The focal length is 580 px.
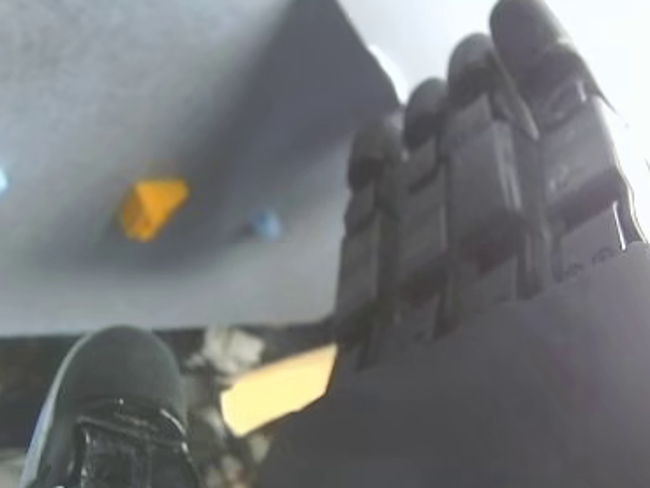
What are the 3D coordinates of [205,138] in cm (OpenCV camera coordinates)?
(-6.9, -6.2, 34.9)

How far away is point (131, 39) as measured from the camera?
258 millimetres

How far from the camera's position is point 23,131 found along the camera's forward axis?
279mm

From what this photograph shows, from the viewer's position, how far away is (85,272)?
0.426 m

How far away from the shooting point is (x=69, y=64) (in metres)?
0.256

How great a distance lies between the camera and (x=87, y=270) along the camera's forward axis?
0.424 m

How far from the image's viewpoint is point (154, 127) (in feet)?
1.047

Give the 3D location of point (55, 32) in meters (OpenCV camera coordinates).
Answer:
(-0.105, -0.083, 0.239)

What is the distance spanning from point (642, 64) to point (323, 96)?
0.200m

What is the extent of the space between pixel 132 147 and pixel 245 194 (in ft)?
0.386

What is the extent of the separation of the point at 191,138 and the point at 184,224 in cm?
10.3

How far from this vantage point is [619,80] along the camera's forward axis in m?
0.204

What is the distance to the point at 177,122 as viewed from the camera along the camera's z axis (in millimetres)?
324

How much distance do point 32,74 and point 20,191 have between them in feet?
0.280

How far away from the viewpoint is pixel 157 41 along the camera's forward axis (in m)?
0.266

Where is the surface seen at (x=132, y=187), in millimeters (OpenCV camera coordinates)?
(-113, -34, 360)
